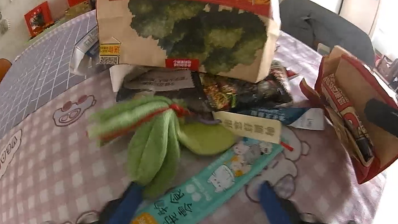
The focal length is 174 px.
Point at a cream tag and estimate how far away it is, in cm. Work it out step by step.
Position in the image: (247, 127)
Endpoints: (245, 136), (248, 115)
Size in the image = √((248 − 245)² + (136 − 115)²) = 21 px
Real size ≈ 1.8 cm
Distance = focal length × real size ÷ size in the image = 174 × 1.8 ÷ 21 = 14.9 cm
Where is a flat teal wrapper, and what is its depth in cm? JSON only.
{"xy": [199, 198], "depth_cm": 11.6}
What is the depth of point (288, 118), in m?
0.147
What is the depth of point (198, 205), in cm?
11.3
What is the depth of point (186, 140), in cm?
13.0
